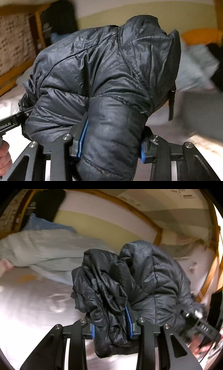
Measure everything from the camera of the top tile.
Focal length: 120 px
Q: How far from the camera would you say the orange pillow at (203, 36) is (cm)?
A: 61.8 centimetres.
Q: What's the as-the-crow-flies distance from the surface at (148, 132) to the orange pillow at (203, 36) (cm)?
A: 97.8 centimetres.
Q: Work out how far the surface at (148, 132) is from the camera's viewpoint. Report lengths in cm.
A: 9.3 centimetres.
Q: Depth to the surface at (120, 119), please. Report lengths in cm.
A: 8.2 centimetres.
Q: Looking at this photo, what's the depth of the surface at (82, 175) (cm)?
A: 6.5 centimetres.
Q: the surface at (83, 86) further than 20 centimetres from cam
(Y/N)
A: N.
